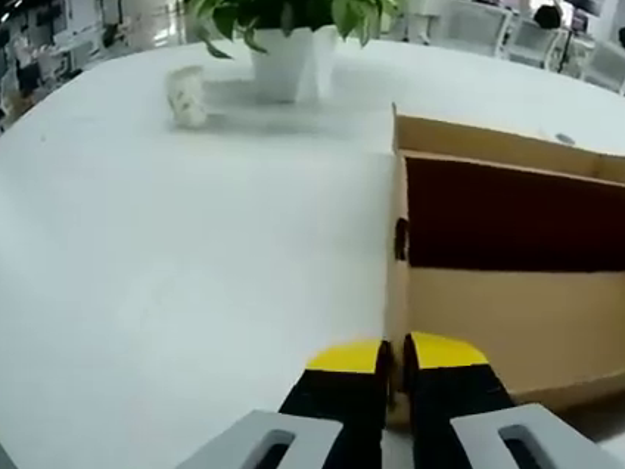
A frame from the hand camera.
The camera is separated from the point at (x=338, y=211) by 11.6 inches.
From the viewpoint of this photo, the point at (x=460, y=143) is 12.5 inches away.
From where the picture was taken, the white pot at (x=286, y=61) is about 16.6 inches away.
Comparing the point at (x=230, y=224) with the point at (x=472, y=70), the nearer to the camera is the point at (x=230, y=224).
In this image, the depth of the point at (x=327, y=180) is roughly 13.0 inches.
